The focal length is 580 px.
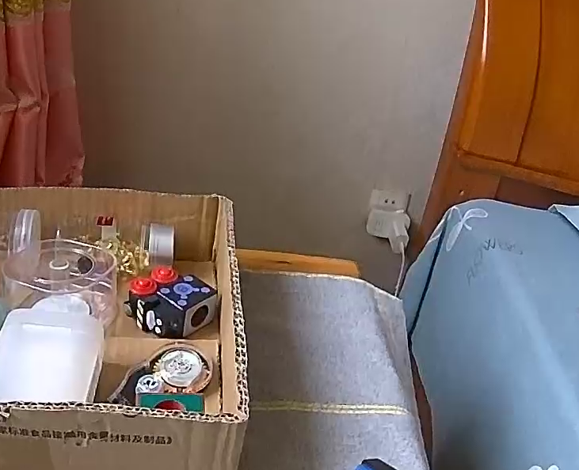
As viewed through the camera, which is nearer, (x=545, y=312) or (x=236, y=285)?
(x=236, y=285)

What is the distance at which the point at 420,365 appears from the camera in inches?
40.91

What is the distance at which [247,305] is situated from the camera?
0.48 metres

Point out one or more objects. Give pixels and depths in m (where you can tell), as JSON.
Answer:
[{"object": "wall plug", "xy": [389, 212], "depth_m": 1.252}, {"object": "cloth-covered table", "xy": [328, 350], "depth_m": 0.445}, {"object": "clear round container", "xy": [62, 271]}, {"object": "white plastic case", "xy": [44, 362], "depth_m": 0.304}, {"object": "open cardboard box", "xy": [43, 454], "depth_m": 0.261}]

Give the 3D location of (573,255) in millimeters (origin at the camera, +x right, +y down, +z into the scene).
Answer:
(489, 17, 929)

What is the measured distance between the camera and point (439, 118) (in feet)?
3.85

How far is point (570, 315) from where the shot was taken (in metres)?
0.78

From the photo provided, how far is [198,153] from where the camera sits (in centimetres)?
116.8

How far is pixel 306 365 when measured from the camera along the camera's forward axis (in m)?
0.43

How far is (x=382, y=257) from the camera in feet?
4.37

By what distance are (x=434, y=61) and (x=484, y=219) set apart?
347mm

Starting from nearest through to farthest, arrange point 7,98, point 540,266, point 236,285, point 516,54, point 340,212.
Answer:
1. point 236,285
2. point 7,98
3. point 540,266
4. point 516,54
5. point 340,212

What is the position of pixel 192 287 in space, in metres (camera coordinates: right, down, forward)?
(-0.068, 0.037, 0.410)

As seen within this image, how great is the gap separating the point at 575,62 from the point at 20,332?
101.6 centimetres

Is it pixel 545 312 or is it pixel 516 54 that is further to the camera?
pixel 516 54

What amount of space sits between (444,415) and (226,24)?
779 millimetres

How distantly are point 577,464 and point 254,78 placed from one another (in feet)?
2.81

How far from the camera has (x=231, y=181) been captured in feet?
3.96
